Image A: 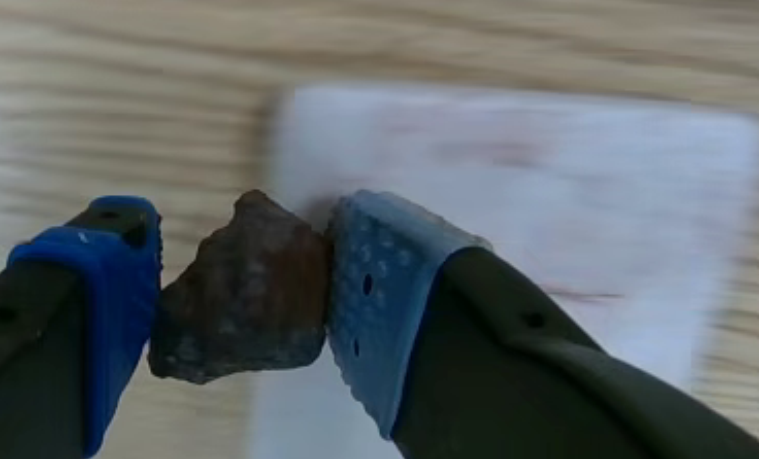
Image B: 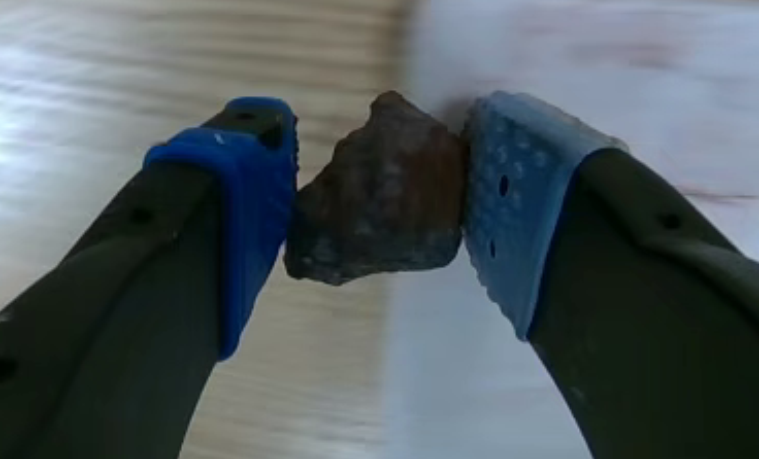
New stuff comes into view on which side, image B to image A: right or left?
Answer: Right.
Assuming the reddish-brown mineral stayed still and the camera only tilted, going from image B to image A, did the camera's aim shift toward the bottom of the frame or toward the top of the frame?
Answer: Toward the top of the frame.
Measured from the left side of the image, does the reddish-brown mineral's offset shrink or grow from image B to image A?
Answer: Shrink.
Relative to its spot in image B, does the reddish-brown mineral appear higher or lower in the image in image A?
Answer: Lower.
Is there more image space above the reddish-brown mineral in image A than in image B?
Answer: Yes.
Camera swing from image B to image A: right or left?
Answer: Right.
